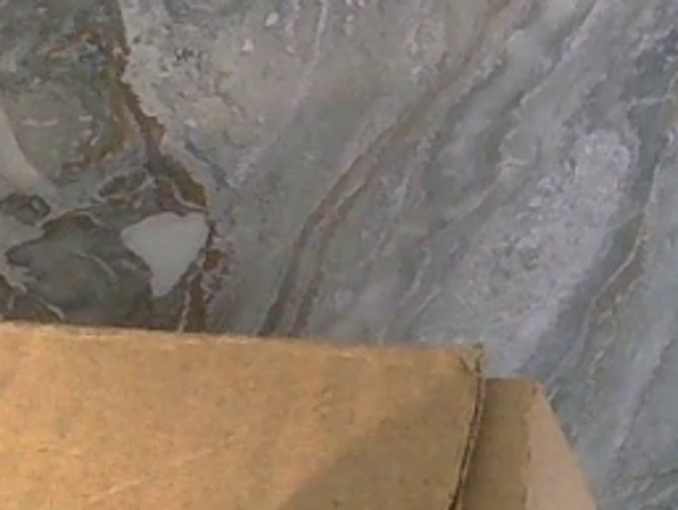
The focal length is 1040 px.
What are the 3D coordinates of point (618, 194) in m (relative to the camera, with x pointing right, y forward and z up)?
(0.077, 0.289, 0.017)

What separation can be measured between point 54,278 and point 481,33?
10.7 centimetres

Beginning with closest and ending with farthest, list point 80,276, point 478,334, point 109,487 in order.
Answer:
point 109,487 → point 80,276 → point 478,334

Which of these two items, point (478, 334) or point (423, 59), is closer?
point (423, 59)

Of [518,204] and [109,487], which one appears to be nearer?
[109,487]

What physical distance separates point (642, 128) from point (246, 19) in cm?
12.5

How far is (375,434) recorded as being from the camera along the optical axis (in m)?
0.10

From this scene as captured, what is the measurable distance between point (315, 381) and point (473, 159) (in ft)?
0.51

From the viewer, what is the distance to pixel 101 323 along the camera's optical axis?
0.23 metres

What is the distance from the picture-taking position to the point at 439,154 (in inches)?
9.68

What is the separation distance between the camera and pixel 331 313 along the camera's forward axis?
26.0 cm

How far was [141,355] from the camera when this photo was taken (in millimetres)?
116

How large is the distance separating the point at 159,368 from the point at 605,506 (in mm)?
319

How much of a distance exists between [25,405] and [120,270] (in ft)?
0.34

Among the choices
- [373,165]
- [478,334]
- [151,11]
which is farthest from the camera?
[478,334]

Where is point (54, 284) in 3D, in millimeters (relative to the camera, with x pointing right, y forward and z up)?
(-59, 214, -6)

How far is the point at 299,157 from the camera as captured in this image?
0.741 feet

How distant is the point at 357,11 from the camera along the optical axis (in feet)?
0.69

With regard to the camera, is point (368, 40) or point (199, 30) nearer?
point (199, 30)

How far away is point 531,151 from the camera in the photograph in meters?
0.26

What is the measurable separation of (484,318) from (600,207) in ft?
0.14

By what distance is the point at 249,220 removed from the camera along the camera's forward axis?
229 mm

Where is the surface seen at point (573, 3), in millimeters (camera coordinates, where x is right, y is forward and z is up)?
(54, 239, 57)
